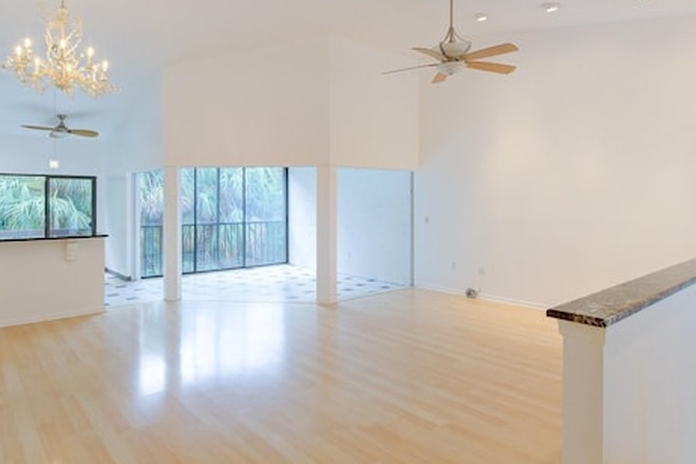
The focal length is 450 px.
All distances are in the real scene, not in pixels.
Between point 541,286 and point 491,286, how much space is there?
2.36 ft

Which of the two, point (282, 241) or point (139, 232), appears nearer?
point (139, 232)

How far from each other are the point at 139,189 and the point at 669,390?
8.58 m

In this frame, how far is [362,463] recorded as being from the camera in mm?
2764

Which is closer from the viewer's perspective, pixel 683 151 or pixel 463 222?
pixel 683 151

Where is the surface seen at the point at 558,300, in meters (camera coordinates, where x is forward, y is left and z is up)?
(6.33, -2.79, -0.90)

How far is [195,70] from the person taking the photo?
6574 millimetres

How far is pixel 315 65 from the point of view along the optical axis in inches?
247

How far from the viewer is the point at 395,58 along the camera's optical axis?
7183 millimetres

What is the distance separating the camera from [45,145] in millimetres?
8742

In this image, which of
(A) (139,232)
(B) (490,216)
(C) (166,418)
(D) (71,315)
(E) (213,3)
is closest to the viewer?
(C) (166,418)

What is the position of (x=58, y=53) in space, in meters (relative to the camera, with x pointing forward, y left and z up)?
(3.50, 2.39, 1.47)

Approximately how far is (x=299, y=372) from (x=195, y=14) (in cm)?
413

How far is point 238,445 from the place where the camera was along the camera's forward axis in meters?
2.92

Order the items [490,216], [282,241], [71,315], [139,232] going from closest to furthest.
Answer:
[71,315] < [490,216] < [139,232] < [282,241]

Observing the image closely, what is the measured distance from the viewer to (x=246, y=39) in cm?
601

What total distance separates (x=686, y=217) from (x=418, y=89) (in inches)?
162

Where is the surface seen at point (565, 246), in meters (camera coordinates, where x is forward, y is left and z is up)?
(6.25, -2.87, -0.17)

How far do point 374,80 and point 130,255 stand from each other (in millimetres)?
5787

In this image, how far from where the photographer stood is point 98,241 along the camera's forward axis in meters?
6.04

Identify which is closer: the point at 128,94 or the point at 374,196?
the point at 128,94

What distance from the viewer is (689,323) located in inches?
105

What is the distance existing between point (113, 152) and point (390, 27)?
20.9ft
